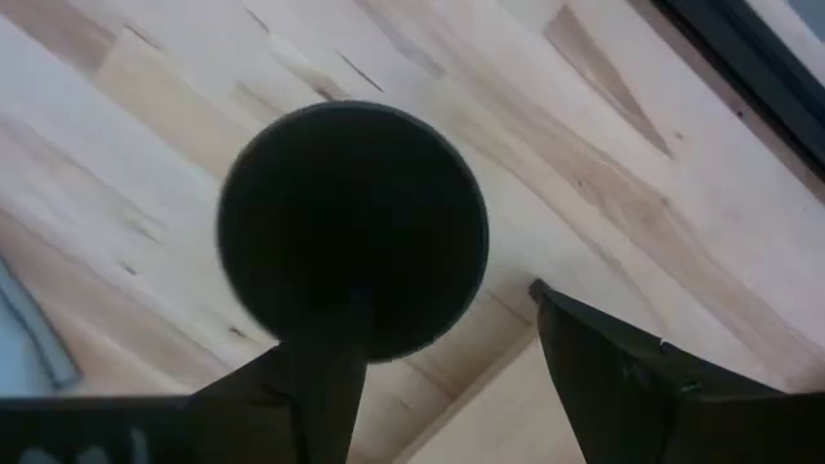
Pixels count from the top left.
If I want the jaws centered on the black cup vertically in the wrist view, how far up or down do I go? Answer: up: 1.4 cm
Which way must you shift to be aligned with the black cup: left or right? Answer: left
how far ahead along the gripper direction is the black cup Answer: approx. 1.6 cm
